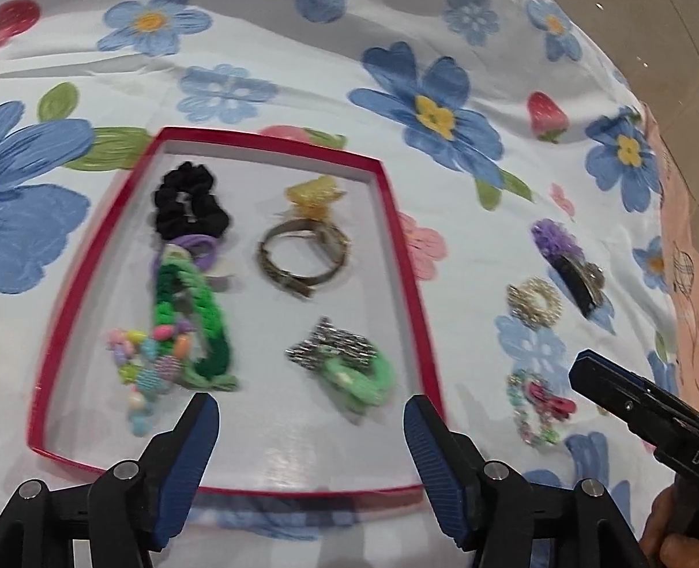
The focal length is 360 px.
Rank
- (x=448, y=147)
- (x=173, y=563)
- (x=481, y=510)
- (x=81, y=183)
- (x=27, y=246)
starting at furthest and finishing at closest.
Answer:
(x=448, y=147)
(x=81, y=183)
(x=27, y=246)
(x=173, y=563)
(x=481, y=510)

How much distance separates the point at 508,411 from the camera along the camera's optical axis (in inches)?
9.45

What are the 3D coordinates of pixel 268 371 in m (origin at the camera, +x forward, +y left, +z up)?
(0.194, 0.046, -0.050)

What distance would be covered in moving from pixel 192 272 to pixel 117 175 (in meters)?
0.135

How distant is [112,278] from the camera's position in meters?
0.187

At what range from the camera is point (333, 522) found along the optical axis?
0.143 metres

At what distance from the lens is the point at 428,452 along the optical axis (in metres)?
0.090

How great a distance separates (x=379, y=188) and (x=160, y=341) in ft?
0.771

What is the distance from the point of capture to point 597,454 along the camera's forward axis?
220 mm

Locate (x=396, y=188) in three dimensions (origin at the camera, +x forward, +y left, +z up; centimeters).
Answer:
(35.4, -4.9, 9.8)

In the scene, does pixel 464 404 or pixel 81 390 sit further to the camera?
pixel 464 404

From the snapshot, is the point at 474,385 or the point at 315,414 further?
the point at 474,385

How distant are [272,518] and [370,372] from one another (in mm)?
98

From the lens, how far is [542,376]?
28.4 cm

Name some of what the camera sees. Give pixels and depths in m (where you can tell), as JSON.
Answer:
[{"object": "green braided band", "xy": [198, 328]}, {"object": "bead bracelet", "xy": [146, 363]}, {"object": "black scrunchie", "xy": [190, 207], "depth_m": 0.237}, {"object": "pearl hair tie", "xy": [533, 302]}, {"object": "metal bracelet", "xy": [302, 259]}, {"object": "red-rimmed tray", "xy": [409, 299], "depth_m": 0.242}]

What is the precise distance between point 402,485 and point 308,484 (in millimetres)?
54

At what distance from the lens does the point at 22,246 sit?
164mm

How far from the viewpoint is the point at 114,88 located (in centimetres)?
28.3
